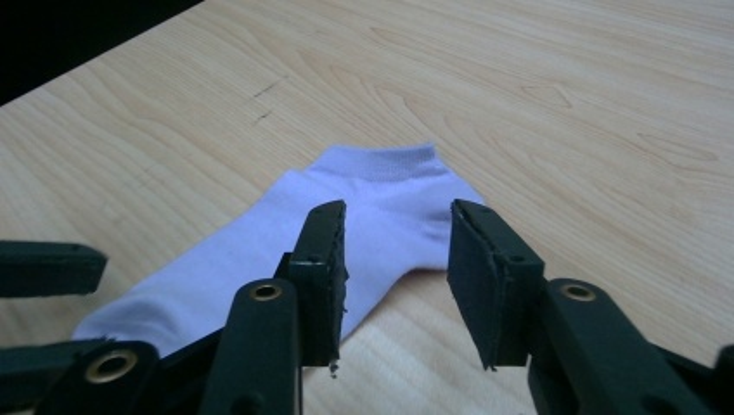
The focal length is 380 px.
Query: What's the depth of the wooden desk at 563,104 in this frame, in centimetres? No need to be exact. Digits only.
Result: 22
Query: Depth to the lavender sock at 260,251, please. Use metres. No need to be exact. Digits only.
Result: 0.18
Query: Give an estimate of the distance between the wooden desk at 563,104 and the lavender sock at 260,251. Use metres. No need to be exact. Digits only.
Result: 0.19
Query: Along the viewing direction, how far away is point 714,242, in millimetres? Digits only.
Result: 163
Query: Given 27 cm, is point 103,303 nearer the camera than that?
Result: Yes.
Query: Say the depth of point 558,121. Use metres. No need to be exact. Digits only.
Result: 0.21
